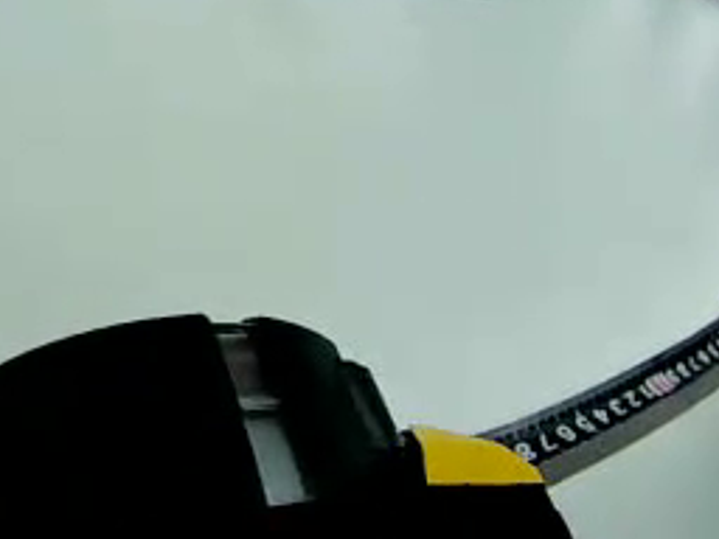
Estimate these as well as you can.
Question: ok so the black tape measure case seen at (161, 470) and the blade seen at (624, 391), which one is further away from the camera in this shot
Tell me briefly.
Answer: Farther: the blade

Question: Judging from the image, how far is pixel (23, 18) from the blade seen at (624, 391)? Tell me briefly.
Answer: ~0.354m

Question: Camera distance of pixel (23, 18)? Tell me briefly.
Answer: About 0.272m from the camera.

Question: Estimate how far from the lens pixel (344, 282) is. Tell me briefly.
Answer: 0.214m, roughly.

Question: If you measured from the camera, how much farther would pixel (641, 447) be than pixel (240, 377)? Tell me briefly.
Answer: About 0.124m.

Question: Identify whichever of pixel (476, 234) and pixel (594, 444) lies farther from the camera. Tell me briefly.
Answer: Pixel (476, 234), I'd say.

